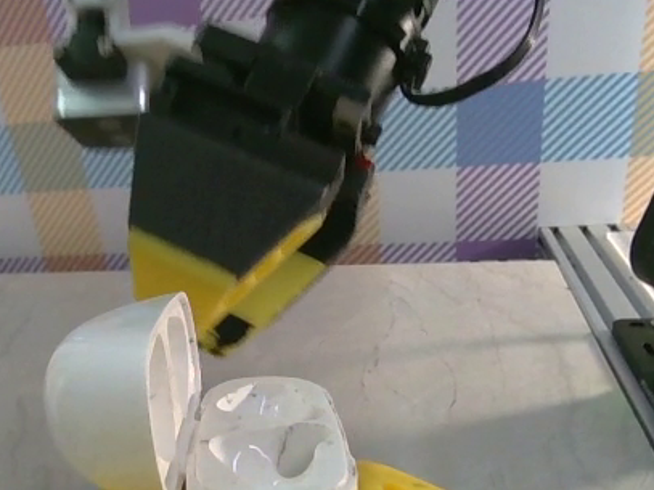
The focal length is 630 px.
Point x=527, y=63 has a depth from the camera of 66.8 cm.
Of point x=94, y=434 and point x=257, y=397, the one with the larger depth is point x=257, y=397.
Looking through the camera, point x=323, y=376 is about 49.6 cm away.
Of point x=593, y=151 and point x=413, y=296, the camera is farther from point x=593, y=151.
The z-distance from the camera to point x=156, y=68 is 23.7 cm.
